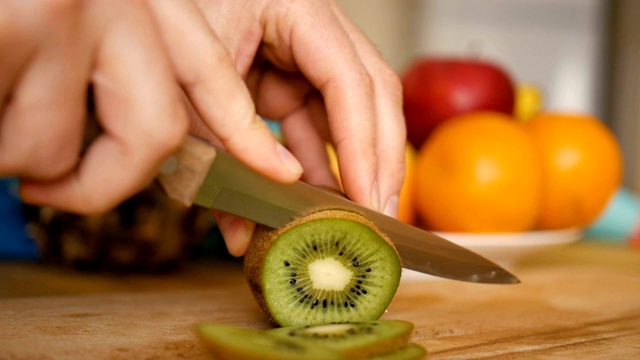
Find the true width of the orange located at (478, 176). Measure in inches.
2.7
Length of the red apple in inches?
2.6
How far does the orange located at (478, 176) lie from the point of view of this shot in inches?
22.1
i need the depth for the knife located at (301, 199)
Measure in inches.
17.4
